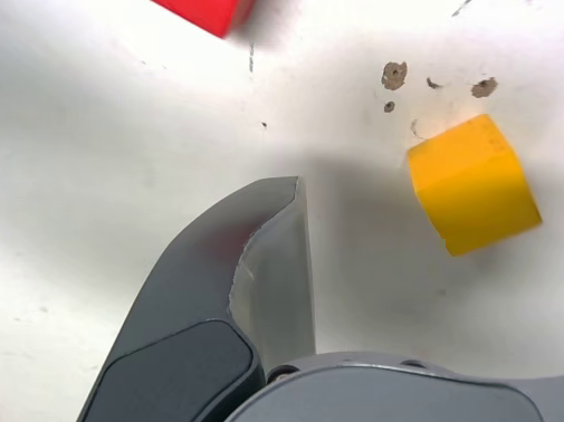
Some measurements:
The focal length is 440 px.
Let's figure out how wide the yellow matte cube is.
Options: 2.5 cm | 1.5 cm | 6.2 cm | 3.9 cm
3.9 cm
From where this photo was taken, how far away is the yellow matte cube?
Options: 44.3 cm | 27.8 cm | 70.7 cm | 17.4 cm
17.4 cm
